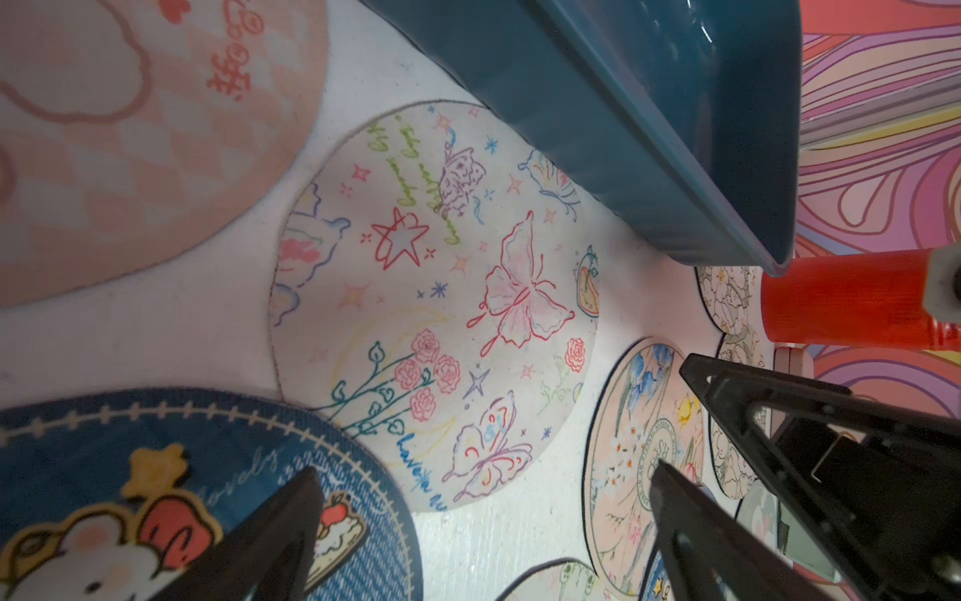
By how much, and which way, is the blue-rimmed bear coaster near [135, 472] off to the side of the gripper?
9.4cm left
